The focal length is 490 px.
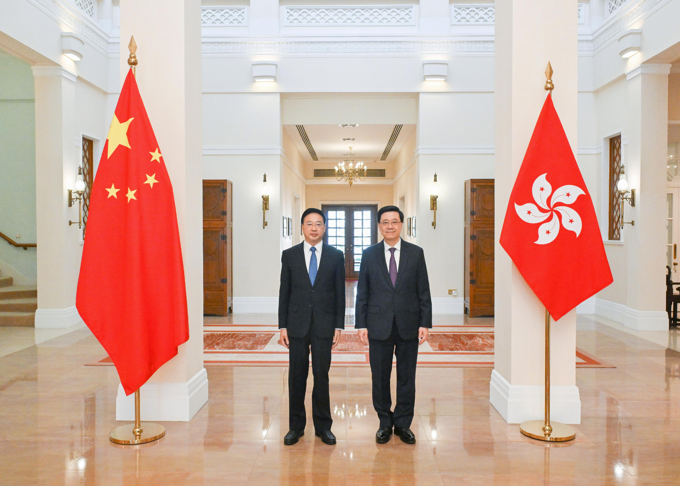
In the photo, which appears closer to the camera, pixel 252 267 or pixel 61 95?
pixel 61 95

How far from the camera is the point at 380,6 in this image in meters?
9.30

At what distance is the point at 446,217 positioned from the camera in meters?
9.42

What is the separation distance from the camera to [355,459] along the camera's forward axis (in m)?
3.25

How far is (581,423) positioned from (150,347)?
11.1ft

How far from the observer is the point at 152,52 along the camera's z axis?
12.9ft

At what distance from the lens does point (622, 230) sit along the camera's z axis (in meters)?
8.20

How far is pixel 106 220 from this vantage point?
3.44 metres

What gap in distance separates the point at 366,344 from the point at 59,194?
21.0 ft

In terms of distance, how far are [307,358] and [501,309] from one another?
1.73 m

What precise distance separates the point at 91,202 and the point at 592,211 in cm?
361

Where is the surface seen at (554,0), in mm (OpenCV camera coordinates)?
(1705, -1928, 3885)

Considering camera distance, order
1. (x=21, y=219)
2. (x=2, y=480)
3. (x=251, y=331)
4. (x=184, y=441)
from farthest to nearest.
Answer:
(x=21, y=219) > (x=251, y=331) > (x=184, y=441) > (x=2, y=480)

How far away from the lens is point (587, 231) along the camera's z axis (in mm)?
3609

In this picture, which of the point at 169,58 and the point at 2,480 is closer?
the point at 2,480

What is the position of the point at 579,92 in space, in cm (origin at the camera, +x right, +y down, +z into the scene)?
(454, -285, 927)

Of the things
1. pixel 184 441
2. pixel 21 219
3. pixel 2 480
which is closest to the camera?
pixel 2 480

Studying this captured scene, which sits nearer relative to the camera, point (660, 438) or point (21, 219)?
point (660, 438)

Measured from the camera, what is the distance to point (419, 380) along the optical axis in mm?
5070

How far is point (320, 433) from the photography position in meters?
3.53

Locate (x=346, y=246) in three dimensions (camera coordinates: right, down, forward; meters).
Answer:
(0.22, 0.13, 17.14)

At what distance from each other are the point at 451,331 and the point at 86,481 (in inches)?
225

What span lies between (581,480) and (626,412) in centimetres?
145
